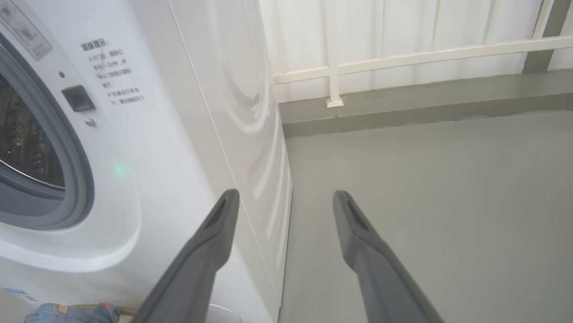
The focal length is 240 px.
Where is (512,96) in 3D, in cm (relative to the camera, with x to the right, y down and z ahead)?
(79.2, -22.9, 81.0)

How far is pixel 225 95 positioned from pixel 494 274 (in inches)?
21.54

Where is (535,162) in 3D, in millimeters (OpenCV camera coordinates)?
(672, 4, 624)

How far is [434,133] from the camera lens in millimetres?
817

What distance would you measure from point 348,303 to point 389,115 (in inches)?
26.56

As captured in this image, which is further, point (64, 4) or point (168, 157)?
point (168, 157)

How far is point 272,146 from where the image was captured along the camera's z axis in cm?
48.3

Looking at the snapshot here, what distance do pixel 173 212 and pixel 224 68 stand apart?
0.550 feet

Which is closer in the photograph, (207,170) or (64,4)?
(64,4)

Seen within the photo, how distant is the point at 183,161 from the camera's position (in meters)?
0.20

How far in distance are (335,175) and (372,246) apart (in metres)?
0.67

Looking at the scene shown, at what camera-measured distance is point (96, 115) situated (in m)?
0.20

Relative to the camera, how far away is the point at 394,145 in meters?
0.80

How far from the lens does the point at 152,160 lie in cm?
19.9

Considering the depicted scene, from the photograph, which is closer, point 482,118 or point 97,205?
point 97,205

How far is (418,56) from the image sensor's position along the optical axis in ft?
2.78

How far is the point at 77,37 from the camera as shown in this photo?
144 mm
